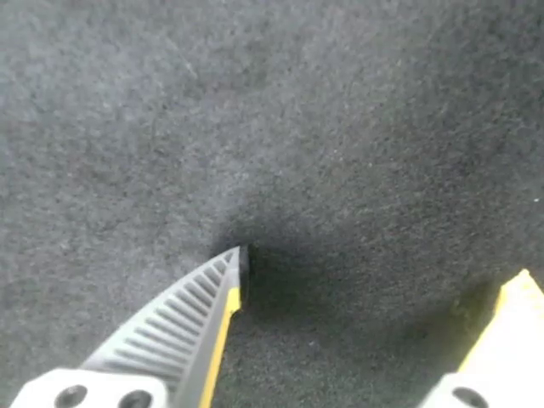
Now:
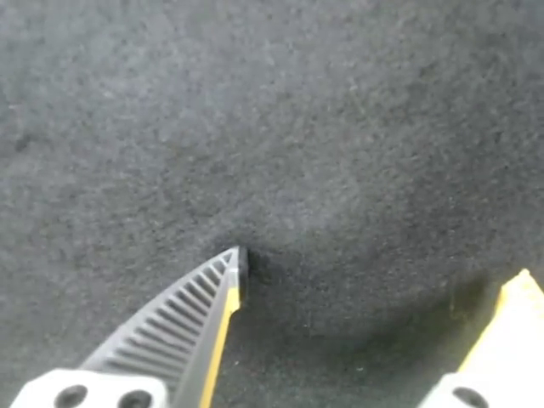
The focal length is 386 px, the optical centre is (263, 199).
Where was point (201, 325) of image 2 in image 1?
moved
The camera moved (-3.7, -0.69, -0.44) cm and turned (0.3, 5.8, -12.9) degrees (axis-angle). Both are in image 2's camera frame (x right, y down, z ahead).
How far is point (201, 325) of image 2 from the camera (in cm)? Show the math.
In image 1: it moved, so can't triangulate
Estimated depth ≈ 11.9 cm
